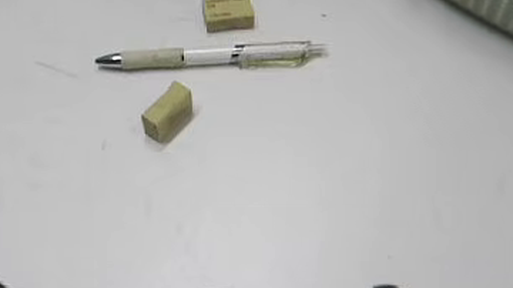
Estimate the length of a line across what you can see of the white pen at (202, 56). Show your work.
Physical span ~ 14.5 cm
Opposite edges: (96, 60), (325, 52)
Apparent span = sqrt((325 - 96)**2 + (60 - 52)**2) = 229 px
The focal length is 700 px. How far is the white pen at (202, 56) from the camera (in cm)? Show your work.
Depth = focal length * physical span / apparent span = 700 * 14.5 / 229 = 44.3 cm
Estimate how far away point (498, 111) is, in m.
0.449
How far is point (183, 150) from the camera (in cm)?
41.7
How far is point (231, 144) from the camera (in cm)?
42.2
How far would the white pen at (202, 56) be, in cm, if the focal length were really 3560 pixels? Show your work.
Depth = focal length * physical span / apparent span = 3560 * 14.5 / 229 = 225.4 cm
